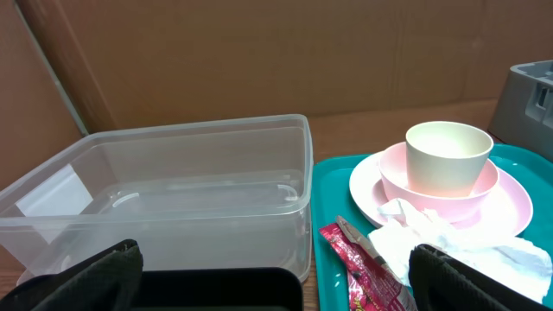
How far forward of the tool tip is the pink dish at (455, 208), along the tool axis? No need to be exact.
15cm.

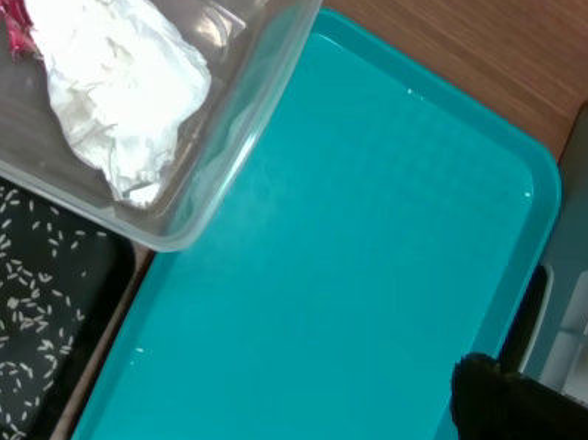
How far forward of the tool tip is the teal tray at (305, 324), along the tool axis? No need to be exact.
23cm.

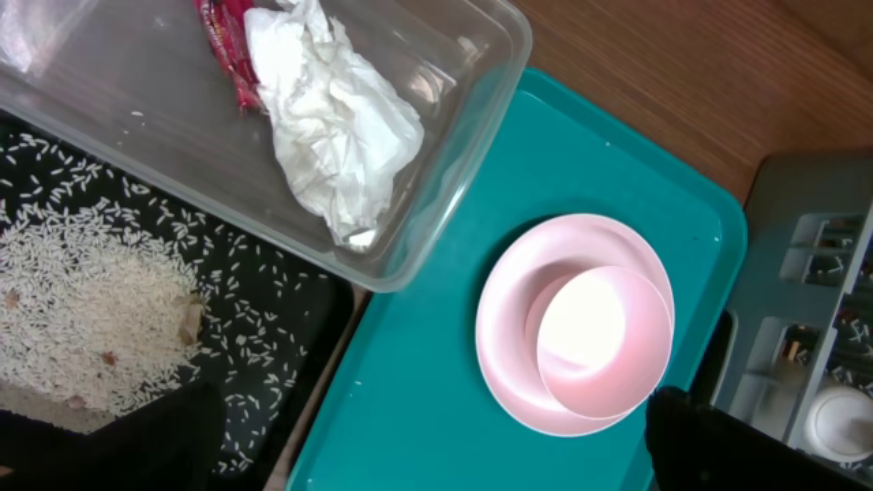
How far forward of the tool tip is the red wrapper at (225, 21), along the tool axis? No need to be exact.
23cm.

